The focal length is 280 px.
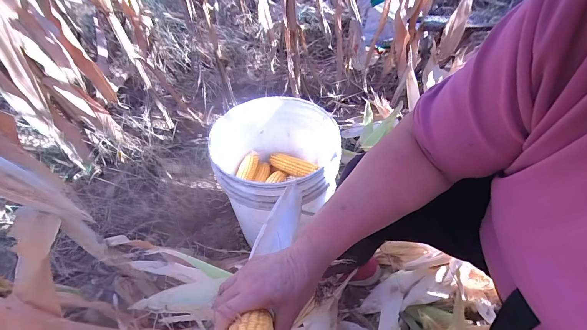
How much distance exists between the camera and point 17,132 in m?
1.293

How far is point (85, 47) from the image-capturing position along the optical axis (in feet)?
4.701

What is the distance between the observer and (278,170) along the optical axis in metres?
0.828

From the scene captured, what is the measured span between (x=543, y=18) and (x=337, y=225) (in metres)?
0.250

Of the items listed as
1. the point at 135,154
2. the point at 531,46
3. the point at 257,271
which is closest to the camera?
the point at 531,46

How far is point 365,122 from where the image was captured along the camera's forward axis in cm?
114.9

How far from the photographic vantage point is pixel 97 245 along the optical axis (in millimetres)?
464

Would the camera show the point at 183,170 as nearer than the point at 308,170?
No

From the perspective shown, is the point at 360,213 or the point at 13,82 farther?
the point at 13,82

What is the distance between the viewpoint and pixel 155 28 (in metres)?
1.524

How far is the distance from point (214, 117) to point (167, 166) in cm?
44.3

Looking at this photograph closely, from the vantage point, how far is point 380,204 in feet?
1.098

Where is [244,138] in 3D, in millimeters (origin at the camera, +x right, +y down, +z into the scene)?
(-141, -77, 808)

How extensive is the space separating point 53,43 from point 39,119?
258mm

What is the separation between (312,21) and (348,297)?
70.93 inches

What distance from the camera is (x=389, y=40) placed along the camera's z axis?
1619 mm

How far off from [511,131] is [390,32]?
1584 mm

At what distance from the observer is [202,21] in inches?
63.46

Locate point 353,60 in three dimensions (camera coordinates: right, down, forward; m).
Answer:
(0.299, -0.525, 1.394)

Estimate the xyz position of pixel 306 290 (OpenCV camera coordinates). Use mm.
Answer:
(15, 142, 315)

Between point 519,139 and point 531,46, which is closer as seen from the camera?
point 531,46

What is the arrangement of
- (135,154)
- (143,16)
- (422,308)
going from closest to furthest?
(422,308)
(135,154)
(143,16)

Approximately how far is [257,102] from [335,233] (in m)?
0.488
